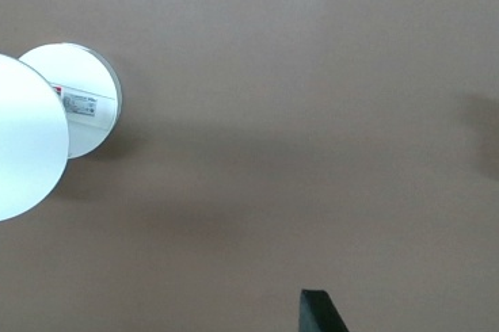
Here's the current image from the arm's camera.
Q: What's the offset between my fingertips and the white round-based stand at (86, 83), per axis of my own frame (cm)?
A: left 8.3 cm; up 5.0 cm; forward 36.6 cm
